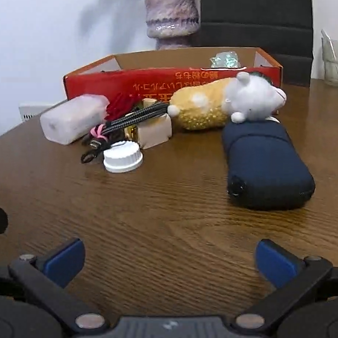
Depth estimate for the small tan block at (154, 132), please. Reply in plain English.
30.0 centimeters, roughly.
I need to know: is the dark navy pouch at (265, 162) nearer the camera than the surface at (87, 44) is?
Yes
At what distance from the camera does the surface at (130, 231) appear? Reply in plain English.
Somewhere near 19.4 centimeters.
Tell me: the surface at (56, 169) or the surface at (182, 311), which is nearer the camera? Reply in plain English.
the surface at (182, 311)
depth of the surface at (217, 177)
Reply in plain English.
Looks like 24.4 centimeters.
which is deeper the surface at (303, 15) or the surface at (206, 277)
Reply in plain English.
The surface at (303, 15).
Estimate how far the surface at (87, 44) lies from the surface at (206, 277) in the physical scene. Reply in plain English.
approx 89.3 centimeters
